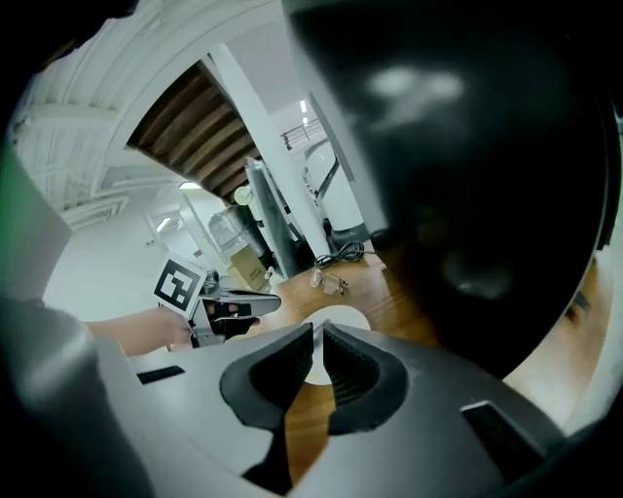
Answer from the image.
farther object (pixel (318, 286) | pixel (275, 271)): pixel (275, 271)
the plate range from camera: 1.3 feet
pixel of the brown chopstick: not in this picture
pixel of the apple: not visible
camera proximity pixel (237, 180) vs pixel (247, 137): pixel (247, 137)
